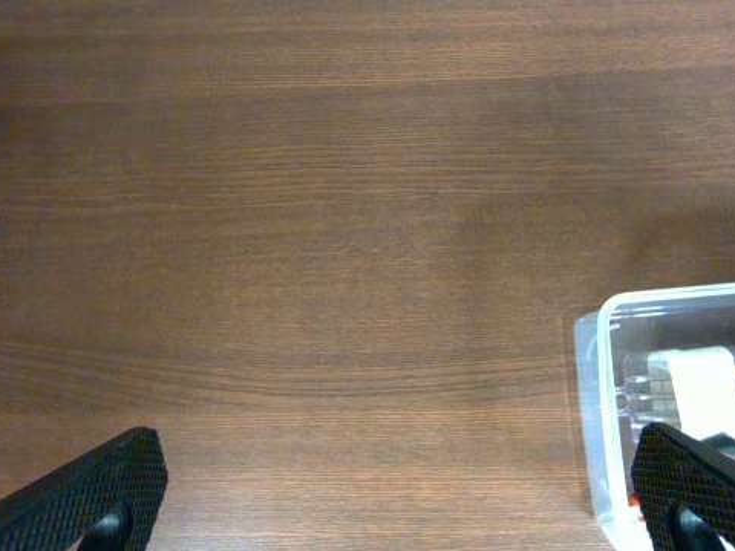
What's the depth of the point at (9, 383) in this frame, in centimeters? Approximately 45.2 cm.
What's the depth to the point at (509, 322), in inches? It's 15.7 in away.
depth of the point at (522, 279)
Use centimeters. I'd estimate 40.2 cm.
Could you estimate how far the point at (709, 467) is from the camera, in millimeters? Maybe 70 mm.
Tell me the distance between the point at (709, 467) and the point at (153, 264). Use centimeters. Approximately 44.9 cm.
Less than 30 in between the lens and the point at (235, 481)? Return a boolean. True
